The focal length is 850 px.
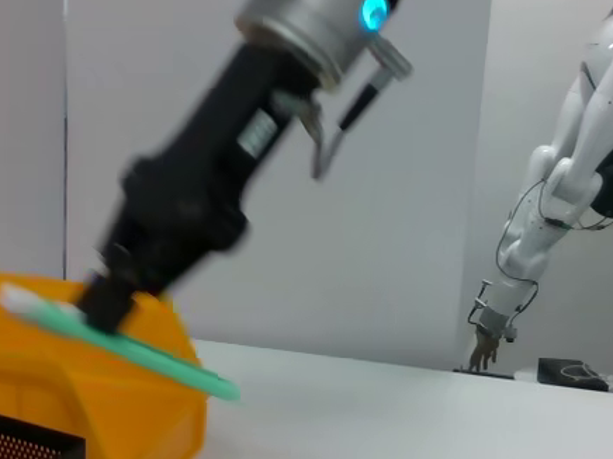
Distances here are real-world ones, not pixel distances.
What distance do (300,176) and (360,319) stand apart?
0.151m

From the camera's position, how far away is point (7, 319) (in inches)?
22.25

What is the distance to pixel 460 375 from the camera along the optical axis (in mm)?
792

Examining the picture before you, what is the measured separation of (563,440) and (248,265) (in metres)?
0.333

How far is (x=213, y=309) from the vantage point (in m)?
0.859

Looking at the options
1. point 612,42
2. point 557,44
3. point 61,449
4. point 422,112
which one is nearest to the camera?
point 61,449

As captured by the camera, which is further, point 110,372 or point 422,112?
point 422,112

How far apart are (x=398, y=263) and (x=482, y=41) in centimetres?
21.4

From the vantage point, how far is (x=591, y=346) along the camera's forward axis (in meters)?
2.589

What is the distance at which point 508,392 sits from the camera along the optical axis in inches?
29.92

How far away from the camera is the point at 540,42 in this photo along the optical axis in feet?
8.277

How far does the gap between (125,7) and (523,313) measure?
80.05 inches

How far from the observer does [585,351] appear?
2596mm

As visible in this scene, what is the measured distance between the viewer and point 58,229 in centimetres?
86.3

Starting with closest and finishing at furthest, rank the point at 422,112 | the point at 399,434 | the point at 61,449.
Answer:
the point at 61,449 < the point at 399,434 < the point at 422,112

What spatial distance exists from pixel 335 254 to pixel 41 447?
0.493 metres

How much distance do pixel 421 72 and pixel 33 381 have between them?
0.489m

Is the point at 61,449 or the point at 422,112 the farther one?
the point at 422,112

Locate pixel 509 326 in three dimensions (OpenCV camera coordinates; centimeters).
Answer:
(49.1, 23.6, 211.5)

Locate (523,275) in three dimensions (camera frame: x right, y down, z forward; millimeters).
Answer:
(512, 111, 2068)

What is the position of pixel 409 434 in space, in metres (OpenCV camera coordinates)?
(0.078, 0.157, 0.657)

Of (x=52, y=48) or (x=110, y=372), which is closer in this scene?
(x=110, y=372)

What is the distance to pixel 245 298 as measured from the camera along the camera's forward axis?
85.1 centimetres
